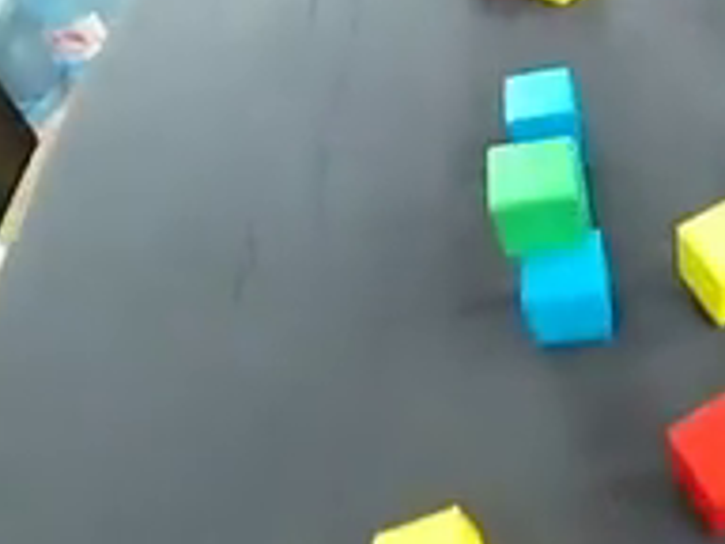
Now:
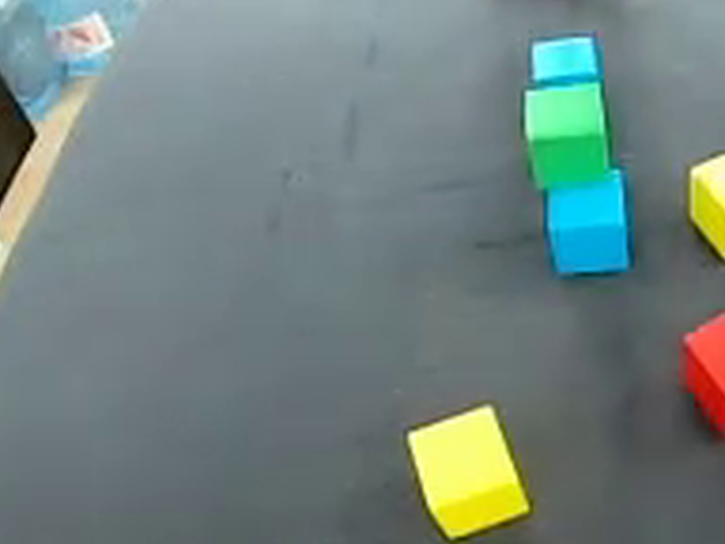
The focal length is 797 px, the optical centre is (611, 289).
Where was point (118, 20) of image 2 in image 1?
[113, 23]
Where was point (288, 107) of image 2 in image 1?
[256, 151]
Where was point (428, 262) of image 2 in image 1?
[400, 330]
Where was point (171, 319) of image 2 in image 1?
[142, 393]
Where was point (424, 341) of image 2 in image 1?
[397, 422]
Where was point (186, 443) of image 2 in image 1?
[162, 531]
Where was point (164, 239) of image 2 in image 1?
[133, 303]
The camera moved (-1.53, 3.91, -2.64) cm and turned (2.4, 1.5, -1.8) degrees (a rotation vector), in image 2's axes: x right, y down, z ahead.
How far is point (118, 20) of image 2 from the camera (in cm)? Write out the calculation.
Same point in image 1: (113, 23)
Lens distortion: too large to triangulate
Depth ≈ 179.0 cm
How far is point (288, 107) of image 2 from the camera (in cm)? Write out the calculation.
Same point in image 1: (256, 151)
Lens distortion: too large to triangulate
Depth ≈ 41.6 cm
